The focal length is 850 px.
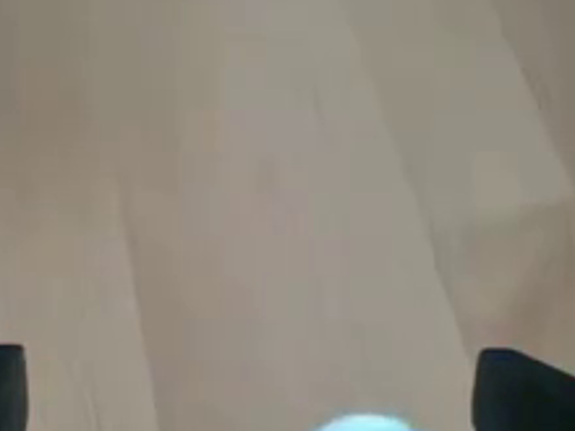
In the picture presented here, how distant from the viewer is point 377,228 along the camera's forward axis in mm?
272

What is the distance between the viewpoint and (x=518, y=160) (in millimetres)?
279

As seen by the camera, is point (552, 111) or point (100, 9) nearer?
point (552, 111)

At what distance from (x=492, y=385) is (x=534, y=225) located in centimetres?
17.1

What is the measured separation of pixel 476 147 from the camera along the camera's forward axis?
282 millimetres

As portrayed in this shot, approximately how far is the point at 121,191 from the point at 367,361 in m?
0.099

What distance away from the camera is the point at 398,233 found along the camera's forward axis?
27.1cm

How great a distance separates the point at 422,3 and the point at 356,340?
0.126 m

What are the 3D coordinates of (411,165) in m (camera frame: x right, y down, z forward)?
(0.039, -0.016, 0.281)

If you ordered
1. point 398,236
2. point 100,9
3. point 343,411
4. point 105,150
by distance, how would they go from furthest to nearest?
point 100,9, point 105,150, point 398,236, point 343,411

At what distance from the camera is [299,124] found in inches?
11.44

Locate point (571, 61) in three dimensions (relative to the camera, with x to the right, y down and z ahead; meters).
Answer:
(0.092, -0.050, 0.293)

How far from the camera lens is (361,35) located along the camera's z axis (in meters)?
0.304

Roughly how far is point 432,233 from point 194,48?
10.9cm

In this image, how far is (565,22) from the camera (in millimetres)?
300

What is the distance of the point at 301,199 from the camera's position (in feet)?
0.913

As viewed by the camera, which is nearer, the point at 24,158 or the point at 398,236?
the point at 398,236

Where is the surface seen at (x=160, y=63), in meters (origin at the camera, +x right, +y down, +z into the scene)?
(-0.047, -0.055, 0.306)

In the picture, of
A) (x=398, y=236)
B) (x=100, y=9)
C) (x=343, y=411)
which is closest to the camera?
(x=343, y=411)

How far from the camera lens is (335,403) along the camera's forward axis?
0.816 ft

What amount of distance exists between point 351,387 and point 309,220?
55 millimetres

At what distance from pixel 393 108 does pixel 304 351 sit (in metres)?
0.089

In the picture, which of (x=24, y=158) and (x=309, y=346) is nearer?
(x=309, y=346)
